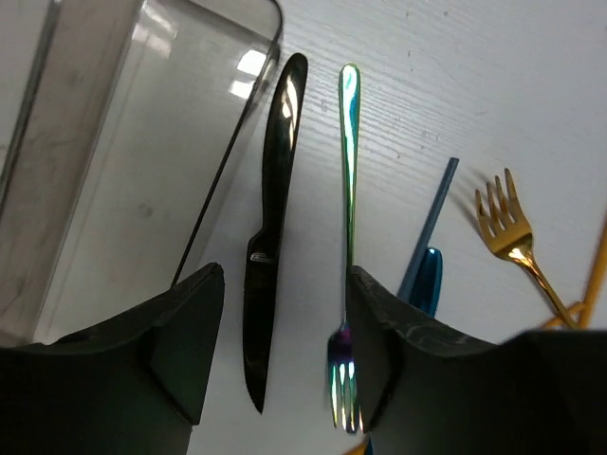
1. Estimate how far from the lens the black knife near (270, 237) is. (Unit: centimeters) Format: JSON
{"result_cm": 21.3}
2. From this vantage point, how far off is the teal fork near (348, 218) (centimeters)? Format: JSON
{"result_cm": 21.4}
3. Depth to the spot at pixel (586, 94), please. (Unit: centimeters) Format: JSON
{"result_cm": 20.2}
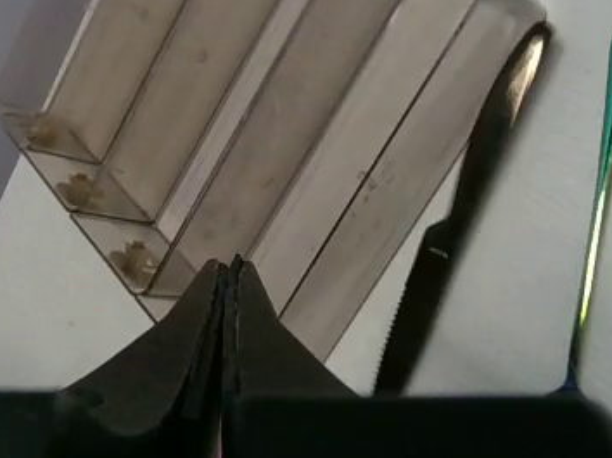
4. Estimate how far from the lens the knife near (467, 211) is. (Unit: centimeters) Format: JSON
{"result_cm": 31.8}
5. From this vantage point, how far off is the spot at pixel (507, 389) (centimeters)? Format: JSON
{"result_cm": 29.9}
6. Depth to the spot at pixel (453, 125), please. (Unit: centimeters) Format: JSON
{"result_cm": 32.8}
